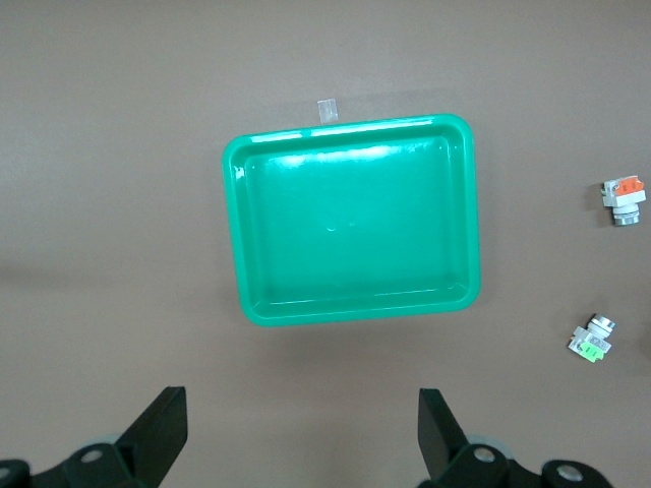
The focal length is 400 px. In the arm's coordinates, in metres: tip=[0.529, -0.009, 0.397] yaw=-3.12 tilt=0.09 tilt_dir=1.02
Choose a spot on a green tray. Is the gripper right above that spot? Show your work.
Green tray: at (351, 219)
Spot straight below the gripper: (335, 244)
Gap right in the picture ≈ 0.023 m
Gap up in the picture ≈ 0.036 m
Picture right, in the arm's axes = (cos(yaw), sin(yaw)) = (cos(-3.12), sin(-3.12)) = (-1.000, -0.022)
Picture up, in the arm's axes = (-sin(yaw), cos(yaw)) = (0.022, -1.000)
Move = gap right × picture right + gap up × picture up = 0.023 × (-1.000, -0.022) + 0.036 × (0.022, -1.000) = (-0.022, -0.037) m
New position = tip + move = (0.529, -0.009) + (-0.022, -0.037) = (0.507, -0.046) m
Distance to move = √((-0.022)² + (-0.037)²) = 0.043 m
Lined up (within 0.02 m)? 0.043 ≥ 0.02, so no
